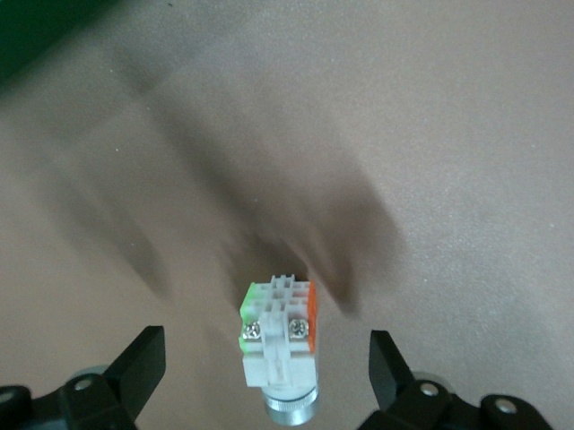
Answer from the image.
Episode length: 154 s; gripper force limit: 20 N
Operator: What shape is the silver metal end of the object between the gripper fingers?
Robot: Round, like a short cylinder
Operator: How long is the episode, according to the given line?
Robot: The episode is 154 s long.
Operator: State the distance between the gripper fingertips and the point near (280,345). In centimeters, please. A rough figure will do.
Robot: 3 cm
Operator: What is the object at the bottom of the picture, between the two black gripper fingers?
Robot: It looks like a white electrical switch part with green and orange sides, two screws and a silvery metal end.
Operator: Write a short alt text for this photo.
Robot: A robot gripper's two black fingers are on either side of a small component on a plain greyish surface.
